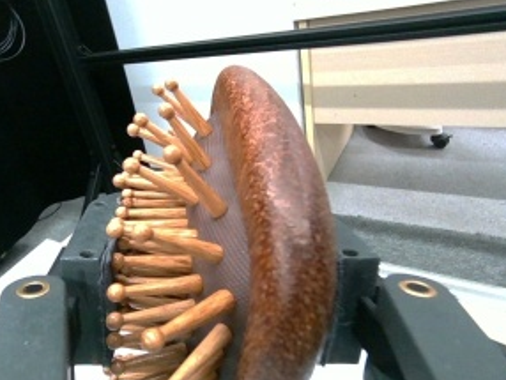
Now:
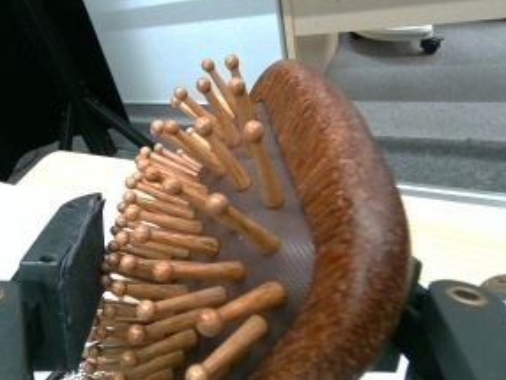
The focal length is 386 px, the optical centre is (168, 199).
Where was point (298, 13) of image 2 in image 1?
[317, 104]
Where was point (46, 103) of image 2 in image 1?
[77, 160]
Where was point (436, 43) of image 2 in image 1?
[445, 139]
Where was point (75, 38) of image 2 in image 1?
[112, 106]
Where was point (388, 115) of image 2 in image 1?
[400, 202]
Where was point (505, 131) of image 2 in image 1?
out of view
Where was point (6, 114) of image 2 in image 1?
[39, 167]
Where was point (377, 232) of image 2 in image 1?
moved
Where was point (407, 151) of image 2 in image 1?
[418, 238]
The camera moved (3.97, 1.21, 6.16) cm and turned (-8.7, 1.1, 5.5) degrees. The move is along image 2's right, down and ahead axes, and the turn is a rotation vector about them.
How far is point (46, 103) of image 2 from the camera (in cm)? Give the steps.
Same point in image 1: (77, 160)
Lens distortion: small
Without the rotation = (77, 160) rotated by (8.7, -1.1, -5.5) degrees = (60, 109)
Shift in x = 60 - 46 = 14 px
Pixels from centre = 60 - 168 = -108 px
Depth = (focal length × move right - pixels from centre × move ahead) / shift = (386 × 3.97 - (-108) × 6.16) / 14 = (1532.42 - (-665.28)) / 14 = 2197.7 / 14 = 157.0 cm
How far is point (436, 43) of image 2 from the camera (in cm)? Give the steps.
Same point in image 1: (445, 139)
Lens distortion: small
Without the rotation = (445, 139) rotated by (8.7, -1.1, -5.5) degrees = (435, 51)
Shift in y = 51 - 43 = 8 px, too small to triangulate
Depth ≈ 145.0 cm
